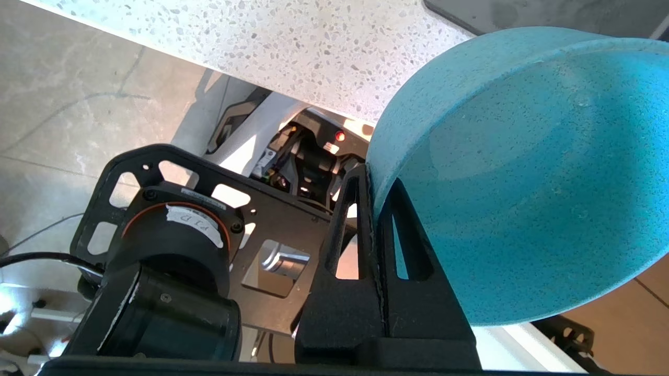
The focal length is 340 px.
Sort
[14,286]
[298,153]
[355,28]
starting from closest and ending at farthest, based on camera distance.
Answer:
[355,28]
[298,153]
[14,286]

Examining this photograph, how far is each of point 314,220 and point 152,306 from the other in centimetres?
19.5

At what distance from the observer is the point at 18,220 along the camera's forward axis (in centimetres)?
107.6

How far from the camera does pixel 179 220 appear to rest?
25.8cm

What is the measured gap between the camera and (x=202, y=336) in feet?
0.620

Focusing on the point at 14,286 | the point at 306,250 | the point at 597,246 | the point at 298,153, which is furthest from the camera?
the point at 14,286

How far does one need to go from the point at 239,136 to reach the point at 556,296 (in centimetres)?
86.4

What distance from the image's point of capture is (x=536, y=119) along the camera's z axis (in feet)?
0.484

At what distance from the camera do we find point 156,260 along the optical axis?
0.226 meters

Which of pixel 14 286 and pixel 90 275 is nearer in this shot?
pixel 90 275

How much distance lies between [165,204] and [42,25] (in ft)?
3.132

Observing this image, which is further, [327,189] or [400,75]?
[327,189]

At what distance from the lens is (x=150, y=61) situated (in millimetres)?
949

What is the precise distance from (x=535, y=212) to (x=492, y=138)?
4.3 centimetres

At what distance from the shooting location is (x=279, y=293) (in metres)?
0.376

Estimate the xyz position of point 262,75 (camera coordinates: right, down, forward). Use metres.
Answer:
(-0.054, -0.088, 0.256)

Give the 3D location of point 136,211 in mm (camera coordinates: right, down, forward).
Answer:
(-157, 15, 268)

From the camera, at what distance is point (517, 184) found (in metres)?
0.166

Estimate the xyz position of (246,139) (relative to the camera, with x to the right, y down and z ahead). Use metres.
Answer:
(-0.232, -0.140, 0.898)

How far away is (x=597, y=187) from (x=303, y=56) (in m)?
0.202

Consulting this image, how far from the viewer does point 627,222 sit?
137mm

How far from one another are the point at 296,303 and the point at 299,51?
26.4 centimetres

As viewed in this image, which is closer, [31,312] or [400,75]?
[400,75]
